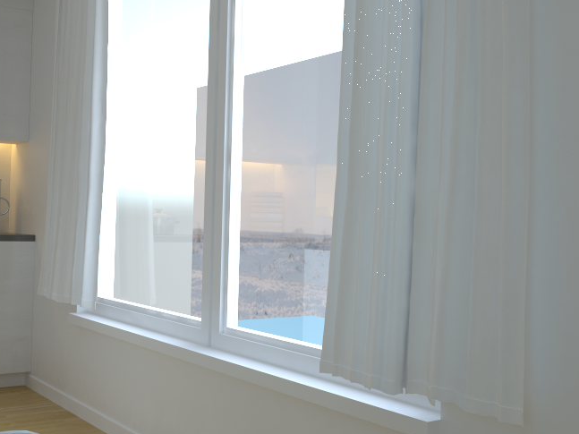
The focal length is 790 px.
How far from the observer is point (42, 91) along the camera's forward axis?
195 inches

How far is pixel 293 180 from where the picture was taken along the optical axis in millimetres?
2884

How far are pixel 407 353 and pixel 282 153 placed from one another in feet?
3.56

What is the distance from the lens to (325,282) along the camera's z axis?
2.71 meters

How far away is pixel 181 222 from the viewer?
141 inches

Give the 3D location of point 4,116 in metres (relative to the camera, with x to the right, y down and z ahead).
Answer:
(-1.82, -0.64, 5.07)

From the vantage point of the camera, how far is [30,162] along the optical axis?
16.7ft

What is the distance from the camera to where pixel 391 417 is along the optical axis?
2222 mm

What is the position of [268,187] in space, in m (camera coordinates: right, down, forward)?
(-0.08, -0.11, 3.02)

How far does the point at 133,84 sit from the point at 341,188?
79.5 inches

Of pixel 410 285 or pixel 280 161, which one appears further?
pixel 280 161

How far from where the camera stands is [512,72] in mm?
1864

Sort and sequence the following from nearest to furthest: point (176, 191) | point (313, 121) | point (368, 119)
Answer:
point (368, 119), point (313, 121), point (176, 191)

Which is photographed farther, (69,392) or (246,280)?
(69,392)

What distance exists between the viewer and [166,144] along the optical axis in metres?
3.73

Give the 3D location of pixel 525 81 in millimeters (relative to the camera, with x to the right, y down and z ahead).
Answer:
(555, -318, 1847)

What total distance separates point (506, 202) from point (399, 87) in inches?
18.5

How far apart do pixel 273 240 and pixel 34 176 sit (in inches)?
103

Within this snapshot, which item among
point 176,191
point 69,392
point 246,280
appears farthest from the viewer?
point 69,392

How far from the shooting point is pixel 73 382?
4371 millimetres

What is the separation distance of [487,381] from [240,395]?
4.21ft

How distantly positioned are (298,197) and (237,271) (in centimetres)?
50

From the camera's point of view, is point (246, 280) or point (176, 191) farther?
point (176, 191)
